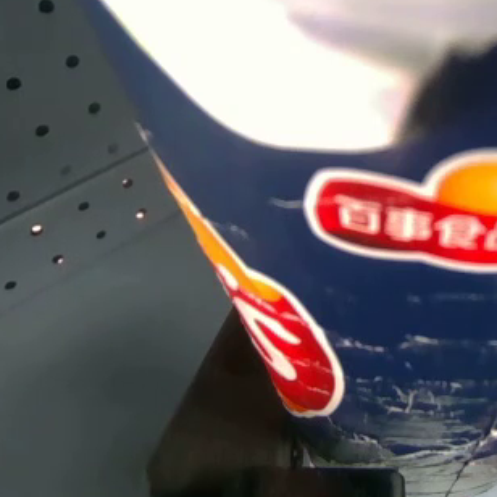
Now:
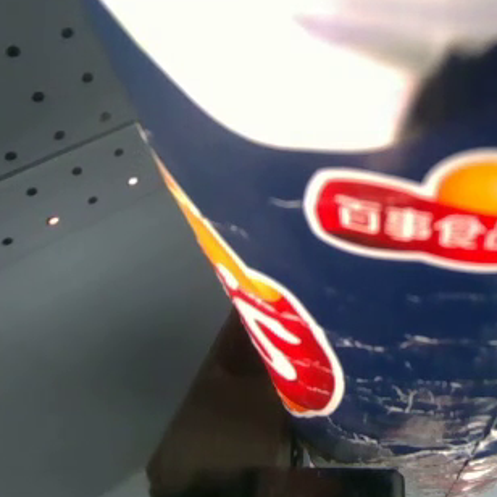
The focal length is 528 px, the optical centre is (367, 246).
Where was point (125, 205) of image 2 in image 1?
[134, 238]
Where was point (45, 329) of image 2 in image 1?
[56, 379]
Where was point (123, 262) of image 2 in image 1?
[135, 300]
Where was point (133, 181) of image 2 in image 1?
[141, 215]
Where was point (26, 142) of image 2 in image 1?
[29, 180]
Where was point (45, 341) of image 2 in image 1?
[57, 392]
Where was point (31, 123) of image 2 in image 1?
[34, 160]
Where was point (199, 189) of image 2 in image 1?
on the gripper
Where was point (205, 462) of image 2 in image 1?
on the gripper
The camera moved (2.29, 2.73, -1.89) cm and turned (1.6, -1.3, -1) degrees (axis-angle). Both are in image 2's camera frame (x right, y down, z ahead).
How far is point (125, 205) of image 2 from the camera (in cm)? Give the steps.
In image 1: (134, 238)
Lens distortion: small
Without the rotation = (134, 238) rotated by (-1.6, 1.3, 1) degrees = (148, 249)
Parallax in y = 249 - 205 = 44 px
Pixels from centre = 249 - 246 = 3 px
Depth = (focal length · move down - pixels from centre · move ahead) / parallax = (528 · 2.73 - 3 · (-1.89)) / 44 = (1441.44 - (-5.67)) / 44 = 1447.11 / 44 = 32.9 cm
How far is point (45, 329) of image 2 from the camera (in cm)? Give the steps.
In image 1: (56, 379)
Lens distortion: small
Without the rotation = (56, 379) rotated by (-1.6, 1.3, 1) degrees = (67, 388)
Parallax in y = 388 - 329 = 59 px
Pixels from centre = 388 - 246 = 142 px
Depth = (focal length · move down - pixels from centre · move ahead) / parallax = (528 · 2.73 - 142 · (-1.89)) / 59 = (1441.44 - (-268.38)) / 59 = 1709.82 / 59 = 29.0 cm
